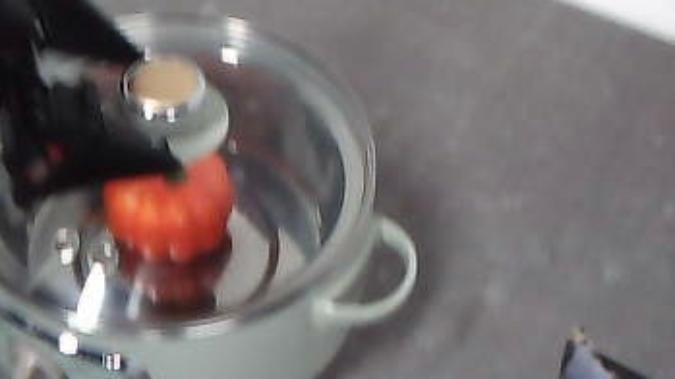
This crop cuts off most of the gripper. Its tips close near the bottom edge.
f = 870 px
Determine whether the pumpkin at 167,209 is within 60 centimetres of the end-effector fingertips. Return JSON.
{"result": true}
